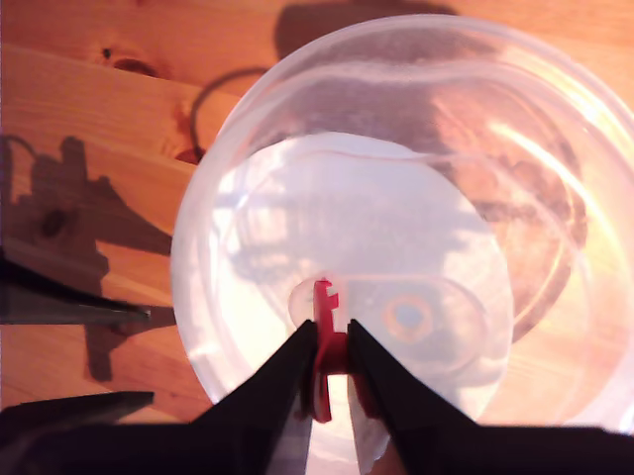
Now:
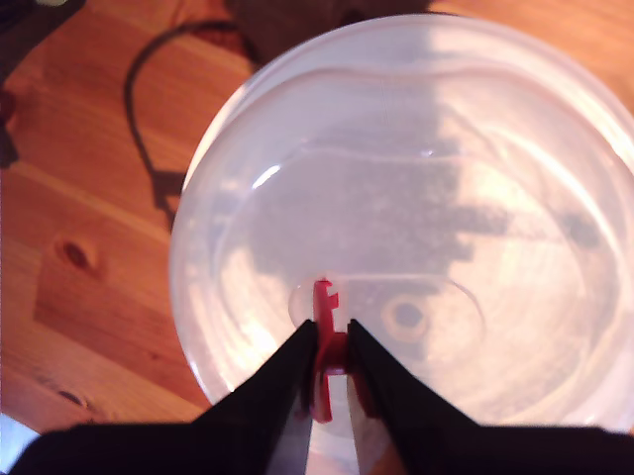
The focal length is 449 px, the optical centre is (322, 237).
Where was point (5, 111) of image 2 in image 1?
[57, 225]
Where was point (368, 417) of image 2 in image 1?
on the gripper
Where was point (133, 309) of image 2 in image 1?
[155, 359]
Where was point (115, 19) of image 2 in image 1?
[127, 156]
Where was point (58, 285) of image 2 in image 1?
[100, 348]
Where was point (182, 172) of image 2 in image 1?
hidden
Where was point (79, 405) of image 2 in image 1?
hidden
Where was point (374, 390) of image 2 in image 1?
on the gripper
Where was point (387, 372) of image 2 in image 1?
on the gripper
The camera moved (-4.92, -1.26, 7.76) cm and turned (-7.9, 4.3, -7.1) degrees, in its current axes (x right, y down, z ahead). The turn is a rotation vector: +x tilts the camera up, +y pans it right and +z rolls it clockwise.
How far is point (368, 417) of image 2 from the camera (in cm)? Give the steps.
Same point in image 1: it moves with the camera, so can't triangulate
Depth ≈ 9.4 cm
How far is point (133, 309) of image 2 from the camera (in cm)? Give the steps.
Same point in image 1: (155, 359)
Lens distortion: small
Without the rotation = (155, 359) rotated by (7.9, -4.3, 7.1) degrees = (110, 274)
Disparity in y = 274 − 309 = -35 px
Pixels from centre = 274 − 237 = 37 px
Depth = (focal length × move down − pixels from centre × move ahead) ÷ disparity = (449 × (-1.26) − 37 × 7.76) ÷ (-35) = (-565.74 − 287.12) ÷ (-35) = -852.86 ÷ (-35) = 24.4 cm
